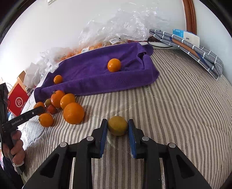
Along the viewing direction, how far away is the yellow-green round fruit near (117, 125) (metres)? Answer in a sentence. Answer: The range from the camera to the yellow-green round fruit near (117, 125) is 0.107m.
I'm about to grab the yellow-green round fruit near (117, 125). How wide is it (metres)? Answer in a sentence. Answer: The span of the yellow-green round fruit near (117, 125) from edge to edge is 0.025m.
